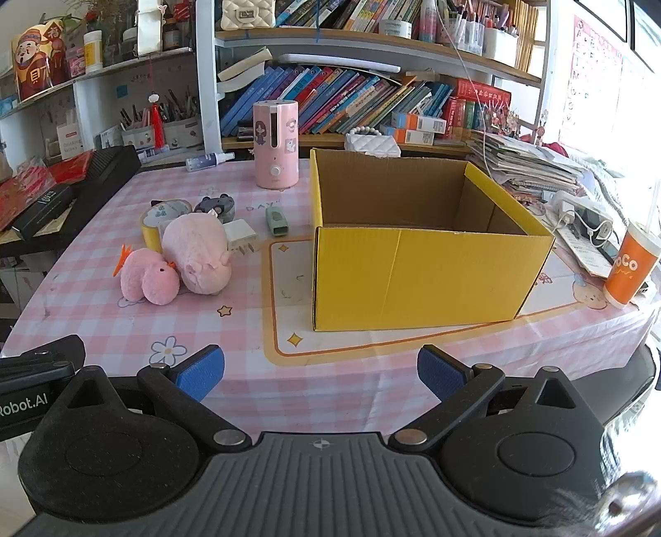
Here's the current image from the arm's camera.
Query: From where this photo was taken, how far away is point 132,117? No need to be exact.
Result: around 76 centimetres
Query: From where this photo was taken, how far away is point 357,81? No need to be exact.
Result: around 69 centimetres
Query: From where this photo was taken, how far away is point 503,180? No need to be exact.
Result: around 62 centimetres
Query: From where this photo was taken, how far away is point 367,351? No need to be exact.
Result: around 29 centimetres
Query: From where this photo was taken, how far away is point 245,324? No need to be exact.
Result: around 31 centimetres
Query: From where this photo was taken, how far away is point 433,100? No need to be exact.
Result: around 74 centimetres
